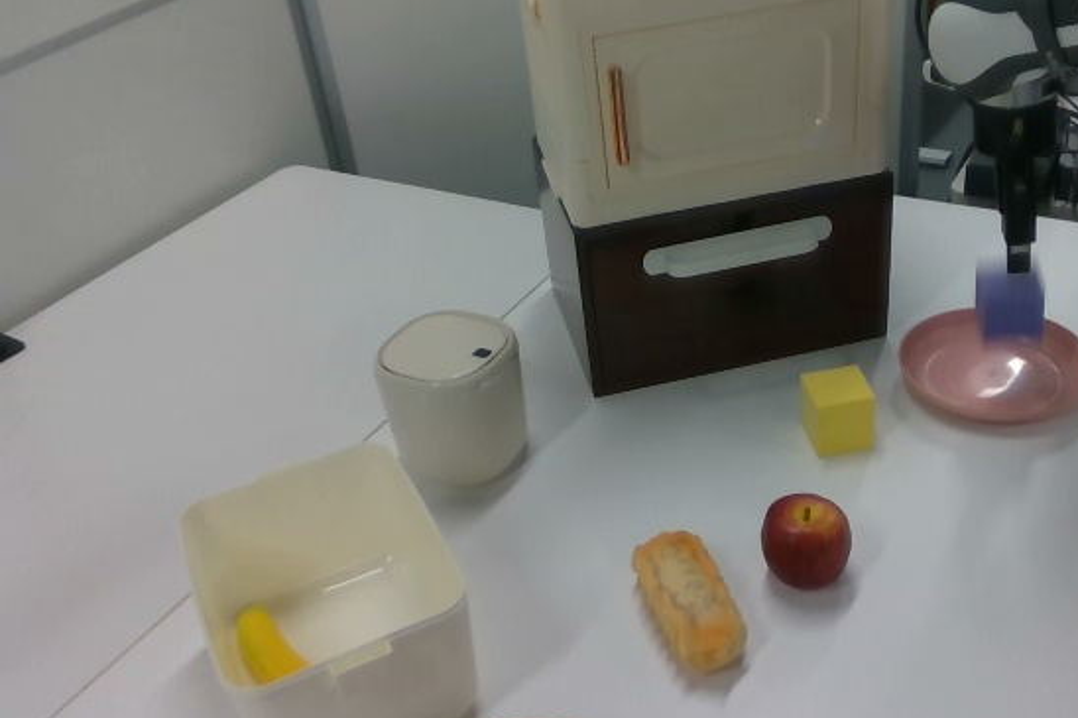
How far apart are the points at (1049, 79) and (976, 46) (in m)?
0.17
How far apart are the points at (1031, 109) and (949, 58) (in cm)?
17.7
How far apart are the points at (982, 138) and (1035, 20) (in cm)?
25.7
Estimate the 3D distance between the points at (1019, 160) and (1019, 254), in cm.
9.5
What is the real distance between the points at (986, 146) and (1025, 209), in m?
0.07
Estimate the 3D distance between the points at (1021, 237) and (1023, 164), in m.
0.07
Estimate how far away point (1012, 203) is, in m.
1.11
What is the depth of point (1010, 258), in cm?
116.9
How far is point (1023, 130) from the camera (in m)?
1.10
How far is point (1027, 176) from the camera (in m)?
1.12
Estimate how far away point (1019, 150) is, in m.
1.11
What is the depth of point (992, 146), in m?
1.12
